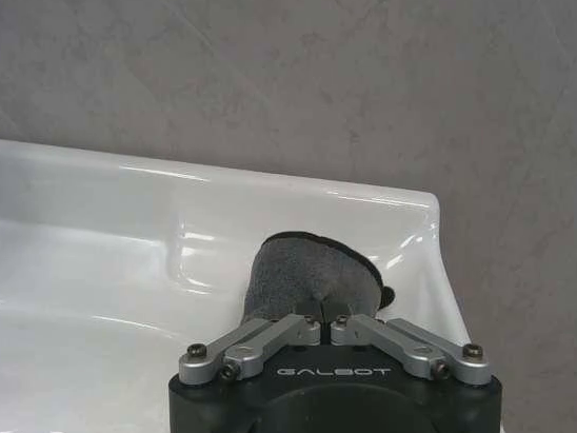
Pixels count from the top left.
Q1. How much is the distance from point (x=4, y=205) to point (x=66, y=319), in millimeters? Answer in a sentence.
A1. The distance from point (x=4, y=205) to point (x=66, y=319) is 138 mm.

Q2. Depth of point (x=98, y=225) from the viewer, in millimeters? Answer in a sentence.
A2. The z-distance from the camera to point (x=98, y=225) is 366 mm.

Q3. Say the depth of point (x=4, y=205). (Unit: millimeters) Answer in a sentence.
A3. The z-distance from the camera to point (x=4, y=205) is 364 mm.

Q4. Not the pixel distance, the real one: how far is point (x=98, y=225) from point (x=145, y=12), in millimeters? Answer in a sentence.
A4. As the crow flies, point (x=98, y=225) to point (x=145, y=12) is 182 mm.

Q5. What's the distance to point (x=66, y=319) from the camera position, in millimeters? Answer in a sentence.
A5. By my estimate, point (x=66, y=319) is 299 mm from the camera.

